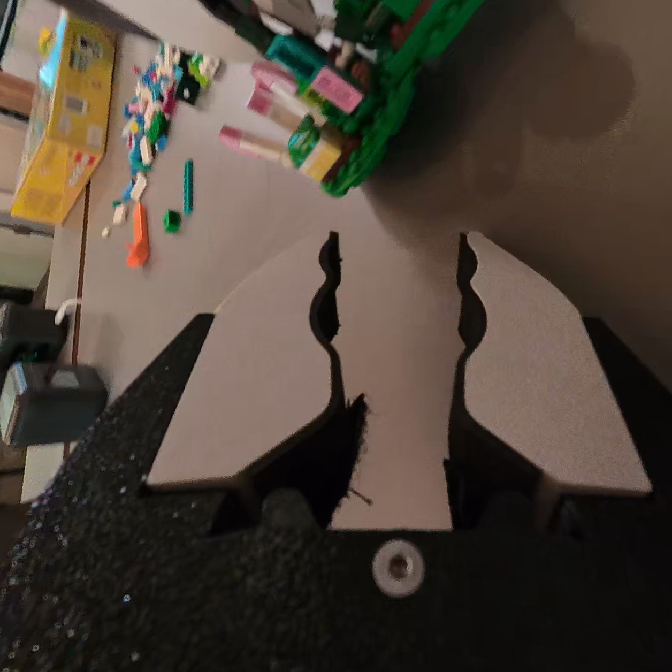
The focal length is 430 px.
**Question:** Is the spot at [197, 499] more distant from the camera than 2 inches?
**Answer:** Yes

**Question:** I want to know how far the spot at [519, 392] is from the camera. Tell me briefly.
**Answer:** The depth is 2.9 inches.

**Question:** I'd like the distance from the camera to the spot at [119, 133]. Tell me briefly.
**Answer:** The camera is 21.0 inches from the spot at [119, 133].

**Question:** I'd like the distance from the camera to the spot at [256, 514]. Tell me briefly.
**Answer:** Close to 2.9 inches.

**Question:** What's the camera's distance to the spot at [6, 295]? Tell me briefly.
**Answer:** 194.0 inches from the camera.

**Question:** how far apart the spot at [6, 295] and the spot at [119, 133]
Tell me briefly.
**Answer:** Straight line: 210.5 inches.

